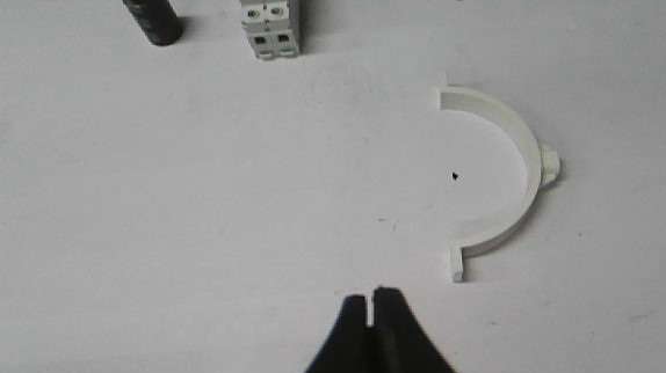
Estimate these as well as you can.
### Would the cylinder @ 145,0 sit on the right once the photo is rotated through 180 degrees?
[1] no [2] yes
[2] yes

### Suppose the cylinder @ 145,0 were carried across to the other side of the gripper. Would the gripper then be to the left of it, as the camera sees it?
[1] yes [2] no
[1] yes

